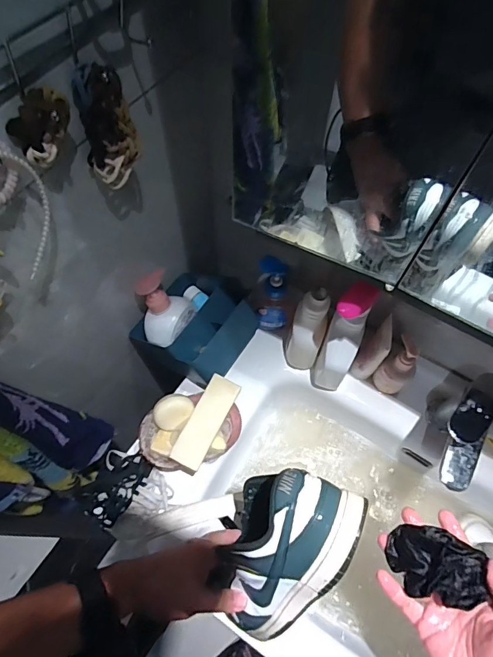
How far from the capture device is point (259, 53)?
633 mm

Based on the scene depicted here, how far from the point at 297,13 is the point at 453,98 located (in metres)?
1.455

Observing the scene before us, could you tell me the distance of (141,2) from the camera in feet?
1.303

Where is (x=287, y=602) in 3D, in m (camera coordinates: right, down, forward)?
(0.042, 0.283, 0.425)

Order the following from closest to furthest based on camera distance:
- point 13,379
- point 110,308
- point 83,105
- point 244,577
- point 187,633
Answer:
point 83,105, point 244,577, point 13,379, point 110,308, point 187,633

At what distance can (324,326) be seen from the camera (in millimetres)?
659

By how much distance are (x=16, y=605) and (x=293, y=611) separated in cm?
26.2

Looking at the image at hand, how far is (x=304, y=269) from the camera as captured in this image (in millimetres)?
716

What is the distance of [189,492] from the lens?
25.44 inches

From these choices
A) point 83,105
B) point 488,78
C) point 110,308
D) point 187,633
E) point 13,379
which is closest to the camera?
point 83,105

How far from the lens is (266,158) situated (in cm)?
78.9

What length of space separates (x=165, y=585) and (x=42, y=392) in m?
0.317

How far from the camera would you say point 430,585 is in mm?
422

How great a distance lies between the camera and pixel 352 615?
637 millimetres

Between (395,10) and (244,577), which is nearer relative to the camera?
(244,577)

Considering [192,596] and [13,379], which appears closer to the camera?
[192,596]

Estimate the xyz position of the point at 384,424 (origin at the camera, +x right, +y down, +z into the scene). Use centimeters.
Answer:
(24.3, 16.9, 72.2)

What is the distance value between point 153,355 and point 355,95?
614mm

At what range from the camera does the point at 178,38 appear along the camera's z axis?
45.6 cm

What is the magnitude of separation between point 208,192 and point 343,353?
0.343 meters

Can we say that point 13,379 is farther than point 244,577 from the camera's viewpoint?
Yes

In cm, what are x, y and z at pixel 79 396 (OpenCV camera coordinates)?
(-27.5, 11.3, 67.8)

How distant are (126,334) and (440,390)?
1.799 feet
